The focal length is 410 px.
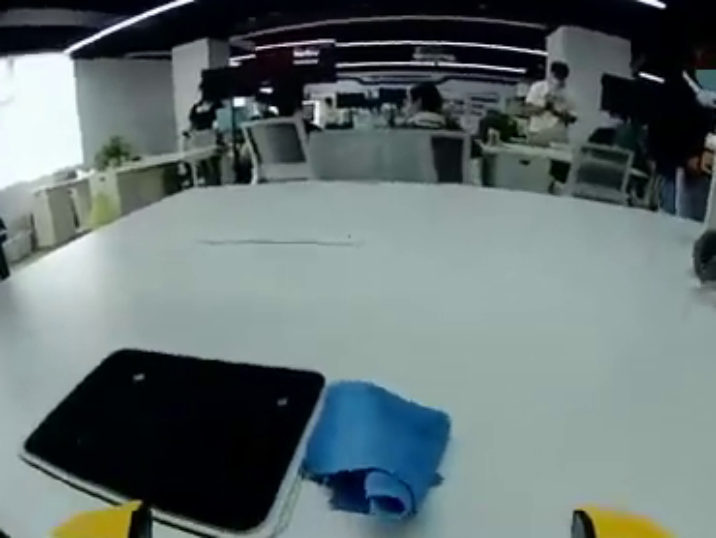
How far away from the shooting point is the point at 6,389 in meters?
0.30

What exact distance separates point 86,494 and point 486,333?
0.37m

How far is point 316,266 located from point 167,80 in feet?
21.74

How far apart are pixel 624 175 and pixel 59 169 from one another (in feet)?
18.49

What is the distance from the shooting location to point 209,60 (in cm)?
523.1

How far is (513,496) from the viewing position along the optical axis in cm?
20.0

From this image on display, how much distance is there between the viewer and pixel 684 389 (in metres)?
0.27

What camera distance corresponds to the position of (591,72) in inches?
140.33

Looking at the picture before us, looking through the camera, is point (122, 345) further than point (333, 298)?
No

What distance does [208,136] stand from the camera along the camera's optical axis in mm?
4073

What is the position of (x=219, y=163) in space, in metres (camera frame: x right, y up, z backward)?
(-1.447, 1.163, -4.100)

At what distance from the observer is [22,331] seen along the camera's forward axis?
0.42 m

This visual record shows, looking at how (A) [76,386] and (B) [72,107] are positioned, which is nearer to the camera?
(A) [76,386]

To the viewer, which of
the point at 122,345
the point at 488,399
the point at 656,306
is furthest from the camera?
the point at 656,306

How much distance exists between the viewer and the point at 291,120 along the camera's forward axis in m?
2.12

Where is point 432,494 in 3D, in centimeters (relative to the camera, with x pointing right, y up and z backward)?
(4.5, -12.8, -20.7)

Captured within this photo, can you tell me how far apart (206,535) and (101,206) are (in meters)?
4.09

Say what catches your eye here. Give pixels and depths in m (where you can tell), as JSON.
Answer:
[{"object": "mirror", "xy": [177, 430]}, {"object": "cloth", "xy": [374, 448], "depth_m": 0.198}, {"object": "white table", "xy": [533, 345], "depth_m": 0.355}]
